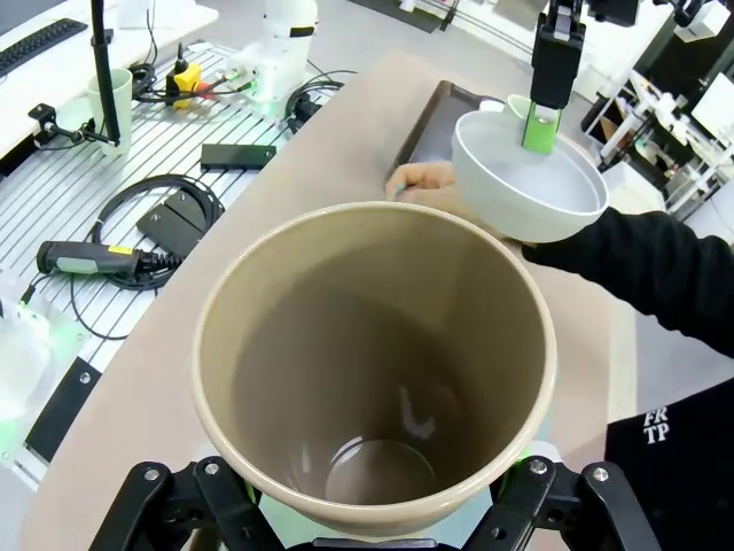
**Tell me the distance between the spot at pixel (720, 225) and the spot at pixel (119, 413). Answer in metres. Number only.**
3.293

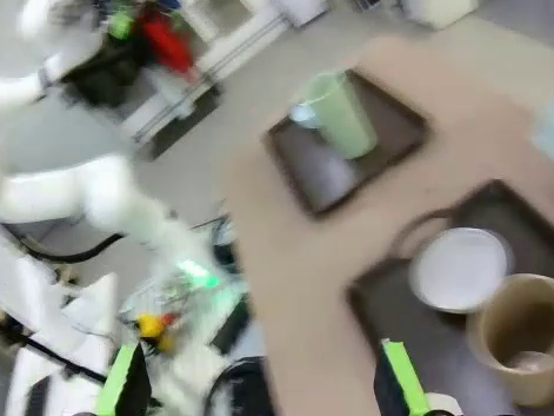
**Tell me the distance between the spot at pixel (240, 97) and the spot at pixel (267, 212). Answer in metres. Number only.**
2.997

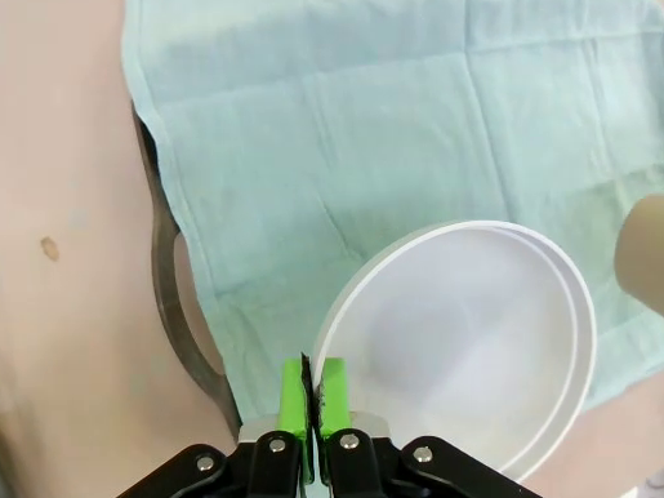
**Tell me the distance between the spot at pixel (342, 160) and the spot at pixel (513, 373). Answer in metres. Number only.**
0.148

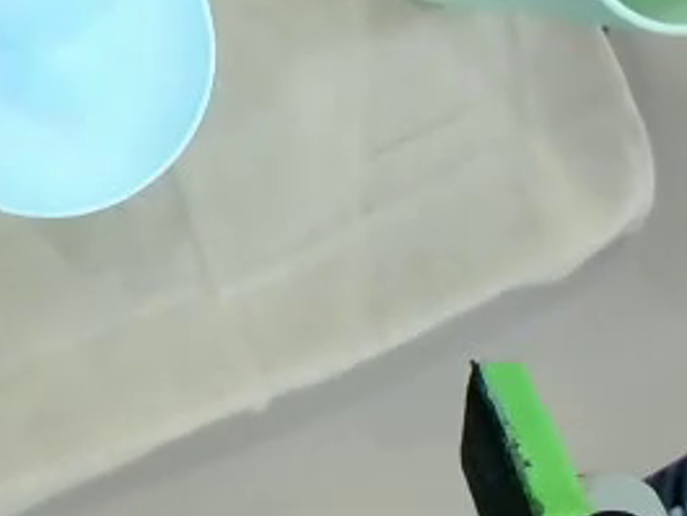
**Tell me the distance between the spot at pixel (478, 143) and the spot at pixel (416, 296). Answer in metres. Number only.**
0.073

